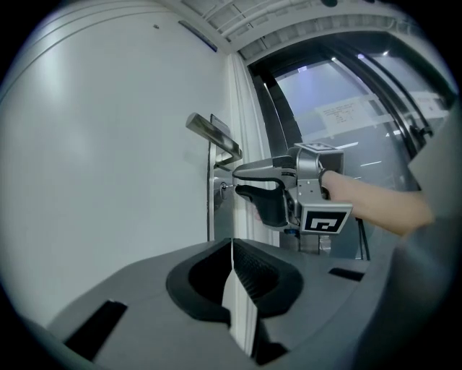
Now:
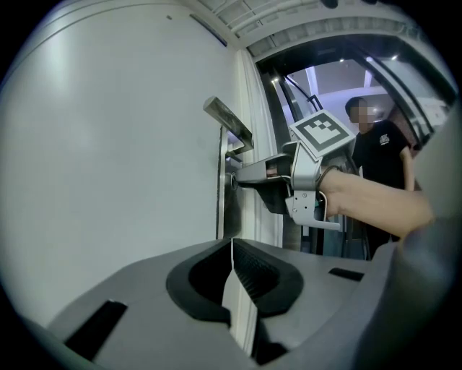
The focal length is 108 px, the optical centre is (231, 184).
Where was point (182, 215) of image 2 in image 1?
[174, 221]
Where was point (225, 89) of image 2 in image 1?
[215, 96]
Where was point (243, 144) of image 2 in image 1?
[231, 155]
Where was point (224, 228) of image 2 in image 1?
[215, 231]
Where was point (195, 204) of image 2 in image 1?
[186, 210]
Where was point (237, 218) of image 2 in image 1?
[227, 222]
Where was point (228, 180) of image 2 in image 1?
[217, 188]
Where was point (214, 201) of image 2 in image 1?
[204, 207]
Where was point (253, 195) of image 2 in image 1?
[243, 200]
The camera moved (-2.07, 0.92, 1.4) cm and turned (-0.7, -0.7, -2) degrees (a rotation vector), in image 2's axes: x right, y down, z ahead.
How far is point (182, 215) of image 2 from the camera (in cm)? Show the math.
Match in image 1: (174, 221)
Lens distortion: too large to triangulate
Depth by eye ≈ 14.4 cm
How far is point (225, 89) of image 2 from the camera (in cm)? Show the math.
Match in image 1: (215, 96)
Lens distortion: too large to triangulate
Depth by eye ≈ 28.0 cm
